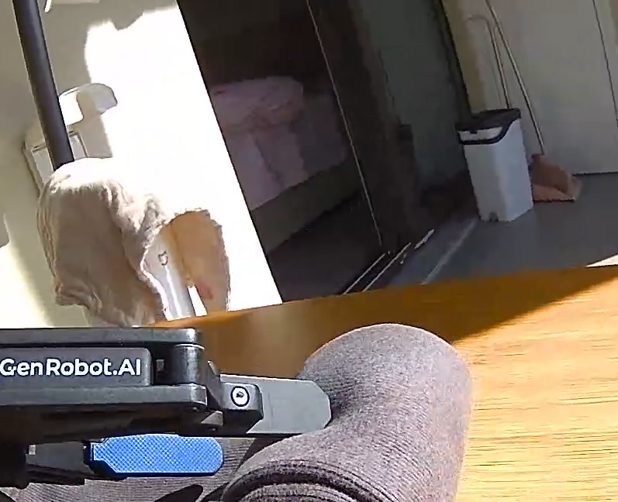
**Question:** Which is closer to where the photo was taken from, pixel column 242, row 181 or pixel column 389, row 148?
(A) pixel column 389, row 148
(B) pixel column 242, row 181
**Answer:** A

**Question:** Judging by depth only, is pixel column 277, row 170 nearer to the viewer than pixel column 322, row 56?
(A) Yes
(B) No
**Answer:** B

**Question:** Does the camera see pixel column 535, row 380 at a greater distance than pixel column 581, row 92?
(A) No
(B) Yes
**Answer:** A

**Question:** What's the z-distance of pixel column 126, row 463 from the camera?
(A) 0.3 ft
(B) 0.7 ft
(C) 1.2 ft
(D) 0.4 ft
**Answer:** B

